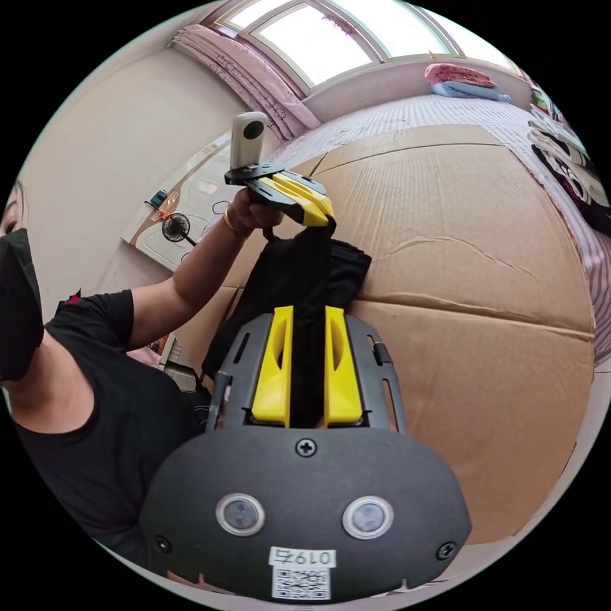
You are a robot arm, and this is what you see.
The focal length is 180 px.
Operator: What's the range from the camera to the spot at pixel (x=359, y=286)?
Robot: It's about 22.2 centimetres away.
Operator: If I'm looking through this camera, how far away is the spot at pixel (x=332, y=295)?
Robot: Looks like 21.7 centimetres.
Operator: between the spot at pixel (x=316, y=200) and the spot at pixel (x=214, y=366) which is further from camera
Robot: The spot at pixel (x=214, y=366), by depth.
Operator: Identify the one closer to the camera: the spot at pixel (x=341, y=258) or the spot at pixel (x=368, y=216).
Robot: The closer one is the spot at pixel (x=341, y=258).
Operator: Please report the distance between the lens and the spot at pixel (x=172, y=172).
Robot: It's 96.5 centimetres away.
